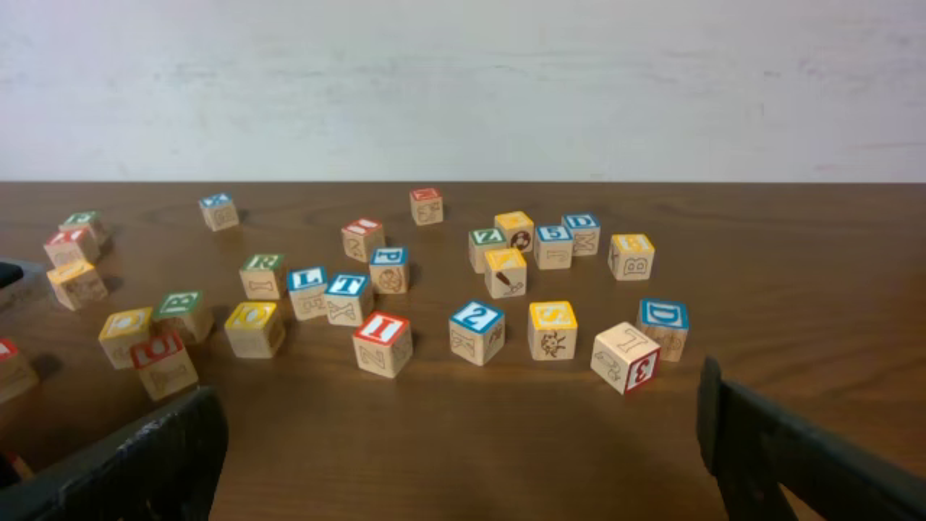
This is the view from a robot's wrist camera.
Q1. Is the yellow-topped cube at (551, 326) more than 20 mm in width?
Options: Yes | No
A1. Yes

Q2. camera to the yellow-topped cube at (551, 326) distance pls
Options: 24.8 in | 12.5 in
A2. 12.5 in

